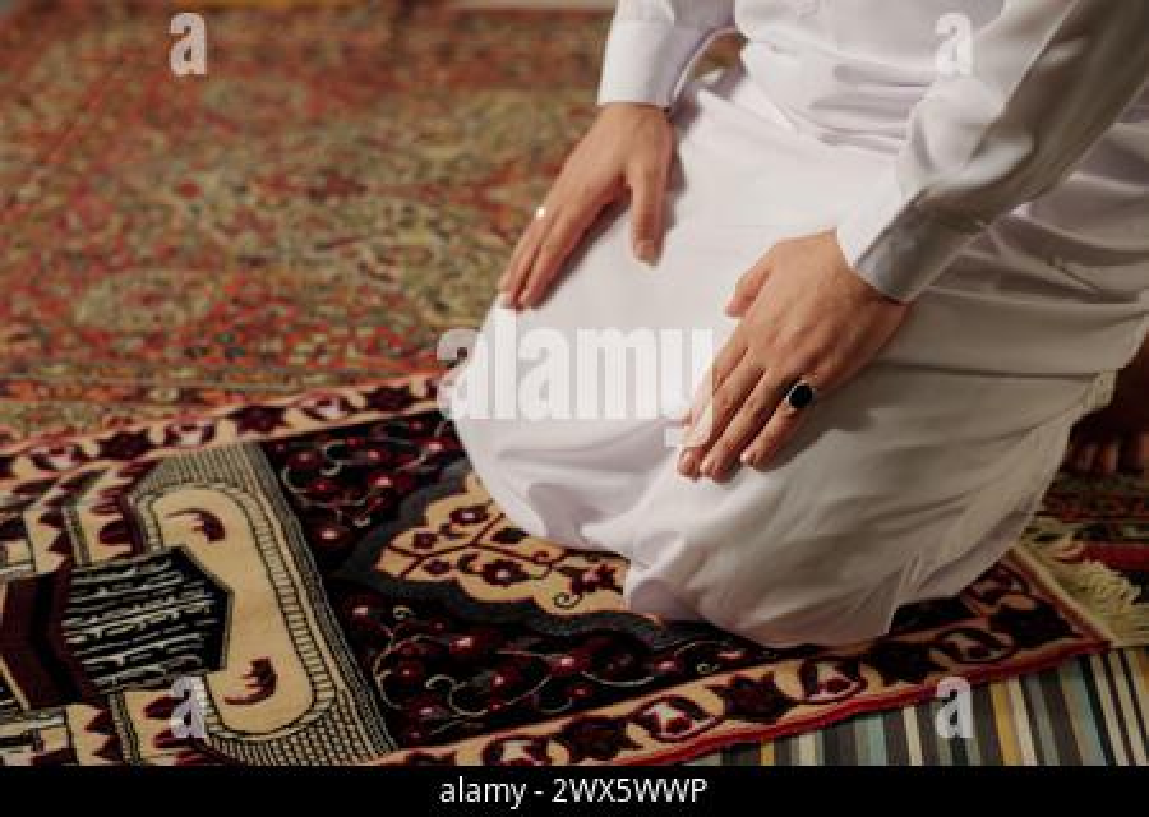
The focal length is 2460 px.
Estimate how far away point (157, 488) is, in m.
2.041
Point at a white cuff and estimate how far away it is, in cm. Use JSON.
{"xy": [900, 241], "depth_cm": 166.4}
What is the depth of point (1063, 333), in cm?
178.6
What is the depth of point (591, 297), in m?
1.946
